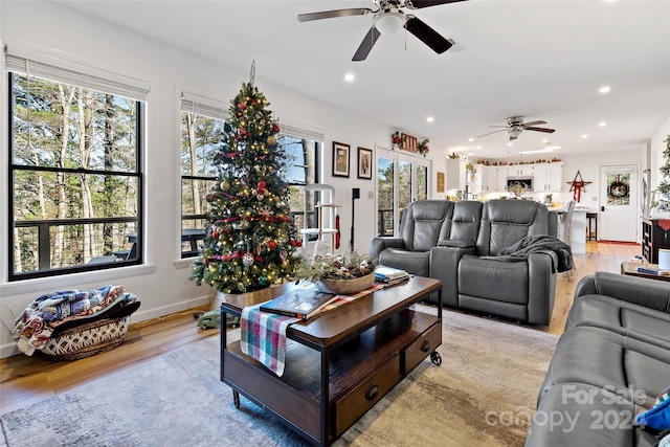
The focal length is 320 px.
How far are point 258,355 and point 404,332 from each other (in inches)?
35.9

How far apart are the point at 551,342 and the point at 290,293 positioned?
2.10 metres

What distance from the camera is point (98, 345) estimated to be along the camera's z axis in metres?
2.35

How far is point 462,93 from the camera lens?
4477 mm

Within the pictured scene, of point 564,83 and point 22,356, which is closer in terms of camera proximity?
point 22,356

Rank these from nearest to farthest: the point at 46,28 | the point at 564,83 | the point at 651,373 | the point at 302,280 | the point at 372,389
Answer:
the point at 651,373, the point at 372,389, the point at 302,280, the point at 46,28, the point at 564,83

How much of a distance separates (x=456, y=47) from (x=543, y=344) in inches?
97.5

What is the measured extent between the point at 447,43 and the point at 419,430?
2.39m

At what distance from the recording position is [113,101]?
2918 mm

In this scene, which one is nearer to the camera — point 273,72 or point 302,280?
point 302,280

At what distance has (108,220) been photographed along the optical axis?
114 inches

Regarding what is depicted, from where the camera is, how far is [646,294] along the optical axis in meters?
1.80

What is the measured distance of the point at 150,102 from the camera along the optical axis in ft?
9.90

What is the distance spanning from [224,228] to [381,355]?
189 centimetres

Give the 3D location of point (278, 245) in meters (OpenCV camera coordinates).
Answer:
(-0.54, 0.21, 3.13)

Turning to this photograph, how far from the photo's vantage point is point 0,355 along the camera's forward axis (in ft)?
7.46

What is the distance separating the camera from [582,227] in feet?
23.0

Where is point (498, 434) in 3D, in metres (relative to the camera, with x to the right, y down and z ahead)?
(0.75, 0.97, 1.49)

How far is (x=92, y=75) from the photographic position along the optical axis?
8.73 ft

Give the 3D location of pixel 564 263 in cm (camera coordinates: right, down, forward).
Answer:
(214, 37, 302)

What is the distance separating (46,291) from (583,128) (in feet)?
27.5

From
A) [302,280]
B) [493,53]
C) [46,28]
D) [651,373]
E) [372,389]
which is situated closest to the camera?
[651,373]

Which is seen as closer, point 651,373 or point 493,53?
point 651,373
